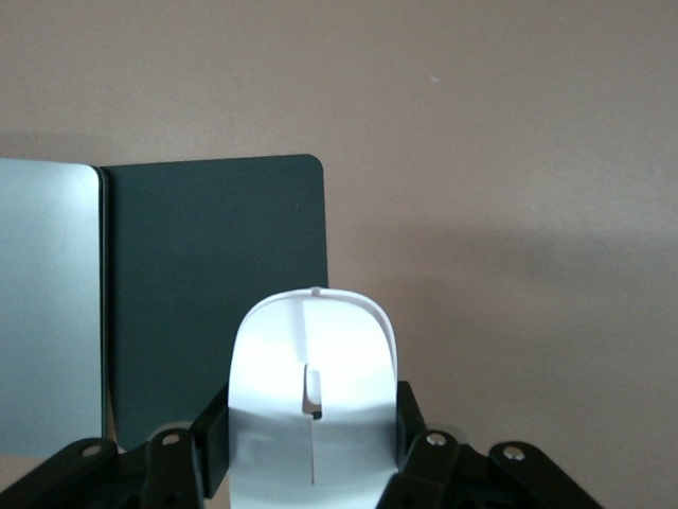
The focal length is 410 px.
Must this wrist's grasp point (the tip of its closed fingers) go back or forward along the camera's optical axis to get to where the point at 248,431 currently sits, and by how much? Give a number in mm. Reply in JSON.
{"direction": "back", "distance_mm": 31}

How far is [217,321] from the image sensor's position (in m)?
0.278

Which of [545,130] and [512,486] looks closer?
[512,486]

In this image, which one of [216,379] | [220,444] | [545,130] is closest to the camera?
[220,444]

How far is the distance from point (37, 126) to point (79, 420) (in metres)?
0.203

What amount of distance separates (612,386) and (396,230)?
0.589ft

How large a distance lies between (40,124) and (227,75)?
0.430 feet

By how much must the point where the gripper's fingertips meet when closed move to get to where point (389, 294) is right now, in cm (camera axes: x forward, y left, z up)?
(11.0, -4.2, 3.9)

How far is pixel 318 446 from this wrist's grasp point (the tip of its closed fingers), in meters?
0.032

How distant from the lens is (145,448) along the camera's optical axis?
11.5 cm

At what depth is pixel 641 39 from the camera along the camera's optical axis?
24.7 centimetres

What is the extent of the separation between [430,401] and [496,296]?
0.084m

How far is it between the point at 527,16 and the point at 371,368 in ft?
0.789

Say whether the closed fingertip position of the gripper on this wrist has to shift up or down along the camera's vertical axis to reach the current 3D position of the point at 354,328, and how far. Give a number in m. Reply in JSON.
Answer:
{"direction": "up", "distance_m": 0.040}

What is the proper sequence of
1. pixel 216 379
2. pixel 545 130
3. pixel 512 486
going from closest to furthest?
pixel 512 486, pixel 545 130, pixel 216 379

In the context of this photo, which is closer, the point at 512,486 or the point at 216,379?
the point at 512,486

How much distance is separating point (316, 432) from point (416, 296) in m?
0.155

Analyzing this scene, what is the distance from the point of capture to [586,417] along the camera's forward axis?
0.277 meters

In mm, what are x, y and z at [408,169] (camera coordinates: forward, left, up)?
(263, -42, 58)

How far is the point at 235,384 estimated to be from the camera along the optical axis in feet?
0.443

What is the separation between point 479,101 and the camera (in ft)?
0.840

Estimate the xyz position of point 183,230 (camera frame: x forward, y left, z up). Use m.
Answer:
(0.273, 0.106, 0.019)

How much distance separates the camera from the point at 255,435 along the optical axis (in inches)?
5.25

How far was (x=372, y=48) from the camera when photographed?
0.255 metres

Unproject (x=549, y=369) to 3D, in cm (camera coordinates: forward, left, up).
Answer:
(27.4, -13.9, -7.4)

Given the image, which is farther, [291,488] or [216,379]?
[216,379]

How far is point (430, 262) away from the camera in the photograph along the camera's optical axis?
10.62 inches
